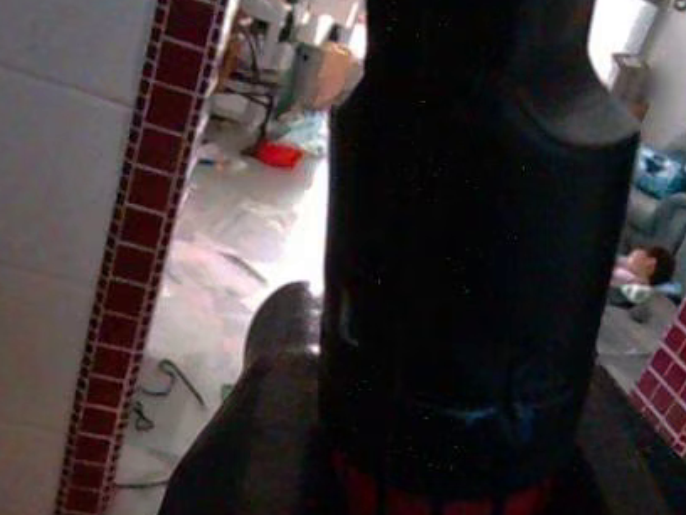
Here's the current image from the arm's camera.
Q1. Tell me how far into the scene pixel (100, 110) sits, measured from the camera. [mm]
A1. 734

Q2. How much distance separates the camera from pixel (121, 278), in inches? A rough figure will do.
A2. 32

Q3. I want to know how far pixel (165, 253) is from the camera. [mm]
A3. 815

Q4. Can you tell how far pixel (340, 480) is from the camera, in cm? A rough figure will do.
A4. 6

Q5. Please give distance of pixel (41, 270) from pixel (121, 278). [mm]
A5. 92

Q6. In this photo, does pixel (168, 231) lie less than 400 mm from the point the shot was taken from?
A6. no

